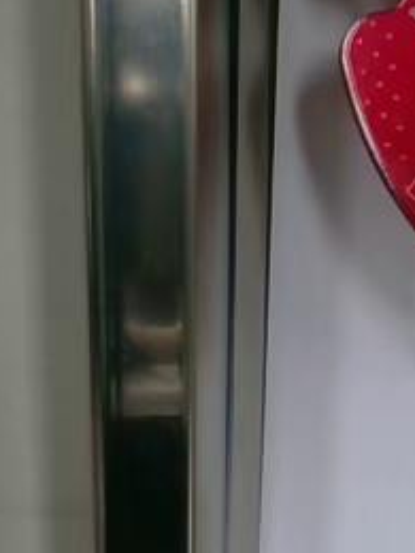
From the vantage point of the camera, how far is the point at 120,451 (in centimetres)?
9.3

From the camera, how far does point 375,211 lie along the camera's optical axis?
12.1 centimetres

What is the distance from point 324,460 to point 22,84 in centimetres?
6.9

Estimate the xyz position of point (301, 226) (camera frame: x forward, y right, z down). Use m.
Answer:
(0.120, 0.013, -0.007)

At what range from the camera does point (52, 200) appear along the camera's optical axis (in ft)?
0.394

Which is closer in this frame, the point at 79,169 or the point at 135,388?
the point at 135,388

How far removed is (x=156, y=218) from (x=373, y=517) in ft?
0.215

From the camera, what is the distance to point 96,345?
0.299ft

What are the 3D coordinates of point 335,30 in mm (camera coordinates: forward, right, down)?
(116, 16, -31)

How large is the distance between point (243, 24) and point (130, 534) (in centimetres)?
6.2

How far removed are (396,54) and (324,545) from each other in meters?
0.071

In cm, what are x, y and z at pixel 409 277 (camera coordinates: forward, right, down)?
(12.3, 2.8, 0.1)

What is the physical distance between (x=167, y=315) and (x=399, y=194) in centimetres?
3.3

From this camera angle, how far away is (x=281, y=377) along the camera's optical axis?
0.404 ft

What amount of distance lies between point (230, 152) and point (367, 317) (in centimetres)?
3.4

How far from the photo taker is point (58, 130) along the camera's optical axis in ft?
0.389

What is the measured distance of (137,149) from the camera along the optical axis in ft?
0.287

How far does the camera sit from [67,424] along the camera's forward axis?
12.5 centimetres

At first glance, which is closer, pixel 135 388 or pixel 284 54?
pixel 135 388

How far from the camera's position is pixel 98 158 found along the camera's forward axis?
88 millimetres
